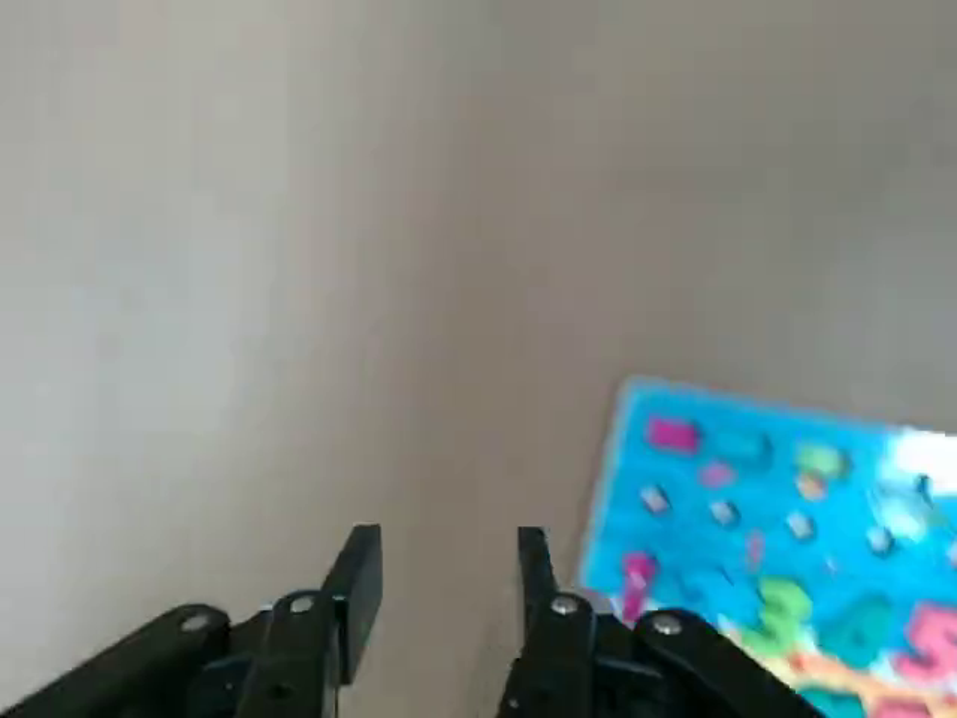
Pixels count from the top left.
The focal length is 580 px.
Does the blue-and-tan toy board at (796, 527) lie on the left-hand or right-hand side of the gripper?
I'm going with right.
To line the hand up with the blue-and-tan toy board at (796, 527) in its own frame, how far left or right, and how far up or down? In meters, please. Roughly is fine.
Move the gripper 0.15 meters to the right and 0.04 meters down.
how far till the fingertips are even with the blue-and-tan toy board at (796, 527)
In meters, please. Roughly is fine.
About 0.11 meters.
